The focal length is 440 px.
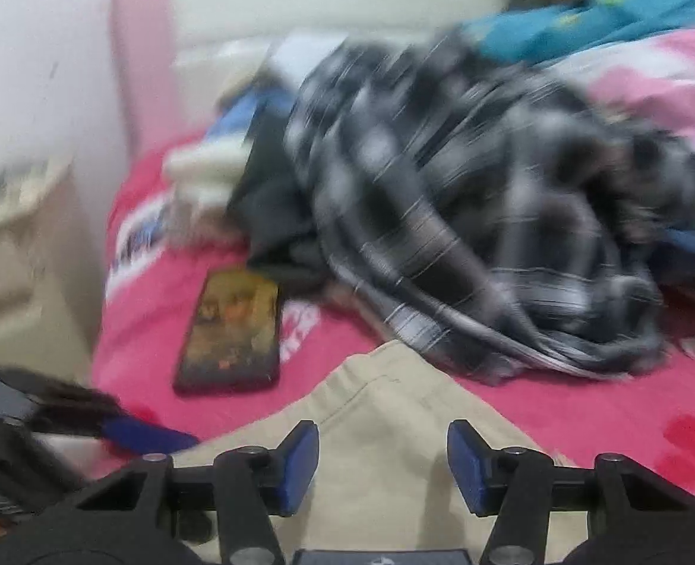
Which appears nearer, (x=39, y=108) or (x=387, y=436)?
(x=387, y=436)

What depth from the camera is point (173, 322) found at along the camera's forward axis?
0.355 meters

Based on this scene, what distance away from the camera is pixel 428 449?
173 millimetres

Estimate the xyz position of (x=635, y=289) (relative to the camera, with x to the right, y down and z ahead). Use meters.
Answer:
(0.198, 0.000, 0.260)

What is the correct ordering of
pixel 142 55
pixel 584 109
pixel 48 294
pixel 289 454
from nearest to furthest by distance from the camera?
1. pixel 289 454
2. pixel 584 109
3. pixel 48 294
4. pixel 142 55

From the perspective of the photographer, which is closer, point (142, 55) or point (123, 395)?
point (123, 395)

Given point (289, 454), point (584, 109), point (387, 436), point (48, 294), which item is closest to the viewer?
point (289, 454)

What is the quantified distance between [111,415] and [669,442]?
0.347m

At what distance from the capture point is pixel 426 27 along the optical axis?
102.2cm

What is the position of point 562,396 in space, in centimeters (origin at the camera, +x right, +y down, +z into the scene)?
(14.0, 7.3, 25.8)

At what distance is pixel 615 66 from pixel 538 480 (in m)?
0.505

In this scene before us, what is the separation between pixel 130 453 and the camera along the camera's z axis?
234 millimetres

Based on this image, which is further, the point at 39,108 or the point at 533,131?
the point at 39,108

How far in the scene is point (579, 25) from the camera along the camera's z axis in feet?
2.073

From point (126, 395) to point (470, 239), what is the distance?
25.4 cm

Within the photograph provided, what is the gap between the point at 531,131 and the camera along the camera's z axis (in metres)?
0.253

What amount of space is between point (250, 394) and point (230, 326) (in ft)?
0.237

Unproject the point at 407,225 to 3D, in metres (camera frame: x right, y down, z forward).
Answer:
(0.035, -0.034, 0.256)

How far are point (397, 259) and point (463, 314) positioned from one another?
0.054 meters

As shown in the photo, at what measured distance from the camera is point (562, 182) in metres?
0.258

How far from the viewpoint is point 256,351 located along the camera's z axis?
0.997 feet

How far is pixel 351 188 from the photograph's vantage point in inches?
11.31

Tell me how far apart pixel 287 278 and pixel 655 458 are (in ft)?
0.962
